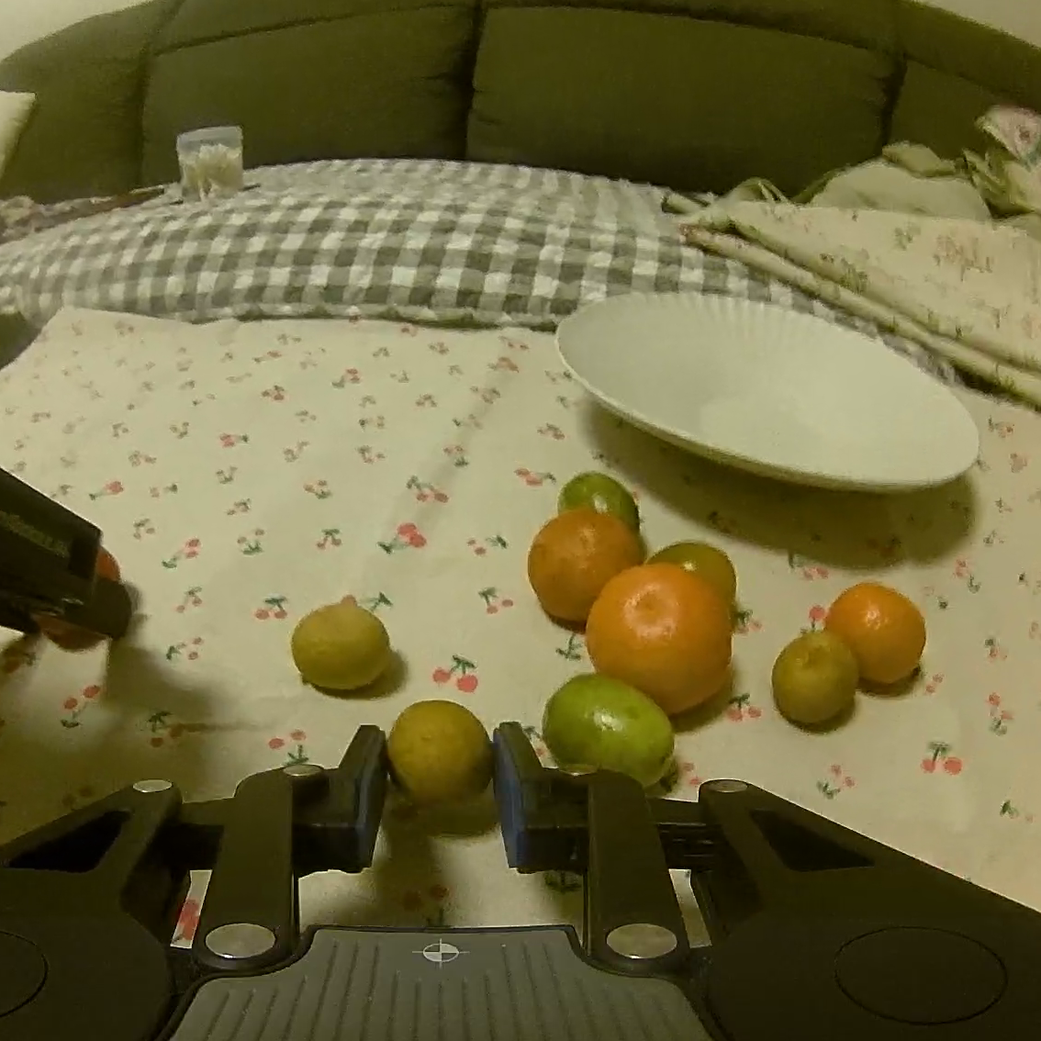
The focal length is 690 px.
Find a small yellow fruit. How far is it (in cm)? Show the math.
Position in the image: (341, 643)
Edge pixels: (298, 669), (383, 626)
Size in pixels = √((383 − 298)² + (669 − 626)²) = 95 px
Real size ≈ 2.8 cm
Distance from the camera = focal length × real size / size in pixels = 690 × 2.8 / 95 = 20.3 cm
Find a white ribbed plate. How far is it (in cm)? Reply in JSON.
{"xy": [755, 386], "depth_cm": 34.2}
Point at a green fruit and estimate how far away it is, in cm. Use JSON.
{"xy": [602, 721], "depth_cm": 16.2}
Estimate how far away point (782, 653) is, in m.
0.187
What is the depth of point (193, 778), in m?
0.174
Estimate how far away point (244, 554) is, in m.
0.248
